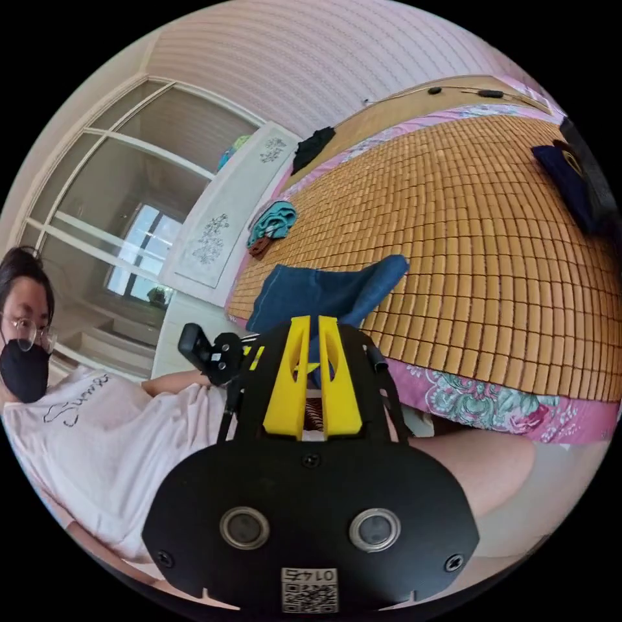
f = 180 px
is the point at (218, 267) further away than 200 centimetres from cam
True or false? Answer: False
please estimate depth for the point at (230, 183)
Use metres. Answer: Its depth is about 1.244 metres.
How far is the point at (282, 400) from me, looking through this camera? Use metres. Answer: Looks like 0.068 metres.
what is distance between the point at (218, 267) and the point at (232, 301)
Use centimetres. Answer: I'd say 37.3 centimetres.
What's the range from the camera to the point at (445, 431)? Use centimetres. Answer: I'd estimate 25.0 centimetres.
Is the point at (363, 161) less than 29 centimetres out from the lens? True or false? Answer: False
